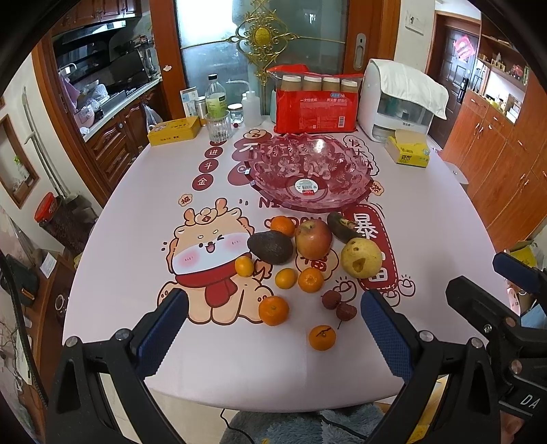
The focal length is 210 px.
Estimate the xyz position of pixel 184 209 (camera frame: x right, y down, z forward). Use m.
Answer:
(-0.201, -0.051, 0.448)

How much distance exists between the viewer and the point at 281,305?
0.965 ft

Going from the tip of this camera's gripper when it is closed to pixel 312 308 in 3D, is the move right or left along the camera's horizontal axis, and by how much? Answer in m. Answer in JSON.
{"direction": "right", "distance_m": 0.066}

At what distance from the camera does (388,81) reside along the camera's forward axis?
0.422 metres

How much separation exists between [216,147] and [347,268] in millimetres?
511

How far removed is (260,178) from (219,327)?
30.5 centimetres

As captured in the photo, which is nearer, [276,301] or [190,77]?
[276,301]

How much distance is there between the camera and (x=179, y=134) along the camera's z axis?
2.031 feet

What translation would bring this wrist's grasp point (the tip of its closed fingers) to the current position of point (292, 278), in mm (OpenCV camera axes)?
(33, 40, 199)

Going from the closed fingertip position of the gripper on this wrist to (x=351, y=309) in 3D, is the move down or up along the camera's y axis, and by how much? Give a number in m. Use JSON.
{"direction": "down", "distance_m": 0.084}

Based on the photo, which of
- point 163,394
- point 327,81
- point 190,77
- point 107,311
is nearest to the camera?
point 163,394

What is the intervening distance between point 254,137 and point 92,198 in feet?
4.117

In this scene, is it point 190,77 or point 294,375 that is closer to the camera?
point 294,375

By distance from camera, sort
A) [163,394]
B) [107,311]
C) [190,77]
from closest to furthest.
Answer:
[163,394], [107,311], [190,77]

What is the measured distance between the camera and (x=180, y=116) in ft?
2.329

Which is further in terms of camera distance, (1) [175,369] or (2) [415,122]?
(2) [415,122]

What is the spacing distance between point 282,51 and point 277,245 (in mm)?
694

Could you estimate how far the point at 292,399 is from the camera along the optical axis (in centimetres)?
23.5

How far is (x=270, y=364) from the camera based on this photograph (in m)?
0.270

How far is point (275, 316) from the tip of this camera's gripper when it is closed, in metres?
0.178

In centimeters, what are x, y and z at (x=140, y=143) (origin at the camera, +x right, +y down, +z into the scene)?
(-117.0, -78.5, 148.5)

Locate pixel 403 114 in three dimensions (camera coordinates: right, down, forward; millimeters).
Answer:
(435, -388, 518)

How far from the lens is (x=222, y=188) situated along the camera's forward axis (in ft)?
1.588

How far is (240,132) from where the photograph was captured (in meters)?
0.650

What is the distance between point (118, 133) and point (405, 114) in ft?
5.929

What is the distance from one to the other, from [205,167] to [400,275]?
0.538 metres

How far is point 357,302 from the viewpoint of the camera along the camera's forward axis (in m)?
0.324
